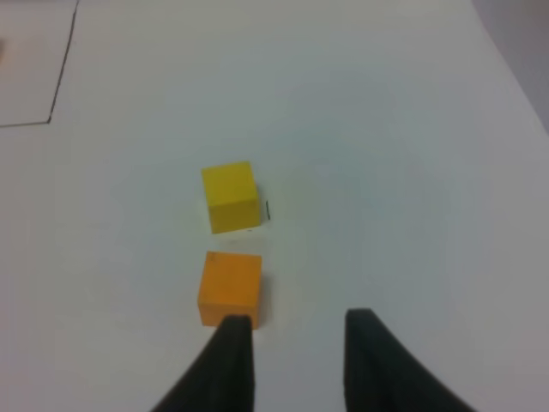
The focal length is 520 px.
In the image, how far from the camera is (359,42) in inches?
23.88

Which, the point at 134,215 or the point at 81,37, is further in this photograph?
the point at 81,37

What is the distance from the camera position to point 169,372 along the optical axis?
359 millimetres

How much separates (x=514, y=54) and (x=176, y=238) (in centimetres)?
42.2

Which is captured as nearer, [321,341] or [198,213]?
[321,341]

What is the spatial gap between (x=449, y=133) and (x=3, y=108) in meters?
0.440

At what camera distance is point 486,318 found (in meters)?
0.391

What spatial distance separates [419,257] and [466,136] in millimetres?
156

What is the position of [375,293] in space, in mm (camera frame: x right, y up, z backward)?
(76, -67, -401)

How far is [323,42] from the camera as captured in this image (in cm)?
60.5

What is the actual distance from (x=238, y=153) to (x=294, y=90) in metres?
0.108

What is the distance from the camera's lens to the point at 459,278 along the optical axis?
412 mm

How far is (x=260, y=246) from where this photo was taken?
426mm

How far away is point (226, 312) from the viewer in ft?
1.189

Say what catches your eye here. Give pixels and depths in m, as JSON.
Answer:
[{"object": "yellow cube", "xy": [230, 197], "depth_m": 0.409}, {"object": "orange cube", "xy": [230, 287], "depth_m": 0.363}]

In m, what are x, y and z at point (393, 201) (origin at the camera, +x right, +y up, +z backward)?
(0.103, 0.005, -0.459)

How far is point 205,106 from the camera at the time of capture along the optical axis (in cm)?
53.1

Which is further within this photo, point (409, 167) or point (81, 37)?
point (81, 37)
